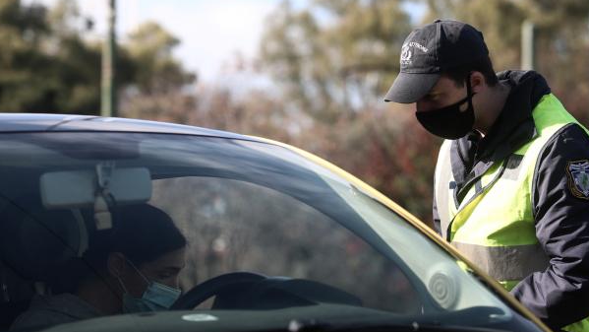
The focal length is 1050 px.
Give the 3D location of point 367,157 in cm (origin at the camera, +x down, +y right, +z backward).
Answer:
(-13, 110, -1592)

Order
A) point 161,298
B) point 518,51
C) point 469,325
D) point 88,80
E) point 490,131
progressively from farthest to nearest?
point 88,80
point 518,51
point 490,131
point 161,298
point 469,325

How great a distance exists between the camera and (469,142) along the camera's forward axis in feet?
10.7

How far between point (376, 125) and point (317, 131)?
201 centimetres

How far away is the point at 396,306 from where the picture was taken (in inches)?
87.3

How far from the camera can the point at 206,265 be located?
3.76 metres

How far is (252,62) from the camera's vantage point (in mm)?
23645

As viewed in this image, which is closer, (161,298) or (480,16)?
(161,298)

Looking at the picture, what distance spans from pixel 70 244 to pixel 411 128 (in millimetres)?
12679

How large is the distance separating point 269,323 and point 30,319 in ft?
2.18

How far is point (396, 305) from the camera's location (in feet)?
7.29

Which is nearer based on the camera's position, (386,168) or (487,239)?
(487,239)

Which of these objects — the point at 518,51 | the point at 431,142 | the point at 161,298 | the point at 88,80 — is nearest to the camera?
the point at 161,298

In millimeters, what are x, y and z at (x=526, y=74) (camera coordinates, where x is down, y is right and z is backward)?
(-280, 711, -3206)

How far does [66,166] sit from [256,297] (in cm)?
53

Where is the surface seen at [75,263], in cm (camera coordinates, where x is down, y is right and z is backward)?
(23, -53, -254)

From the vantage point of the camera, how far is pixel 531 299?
2769 mm

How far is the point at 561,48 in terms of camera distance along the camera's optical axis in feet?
118

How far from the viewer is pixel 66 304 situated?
242cm

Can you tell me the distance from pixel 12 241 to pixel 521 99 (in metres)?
1.51

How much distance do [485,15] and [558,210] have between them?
3281 cm

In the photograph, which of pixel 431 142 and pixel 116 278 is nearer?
pixel 116 278

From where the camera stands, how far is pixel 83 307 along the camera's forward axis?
2.38 metres
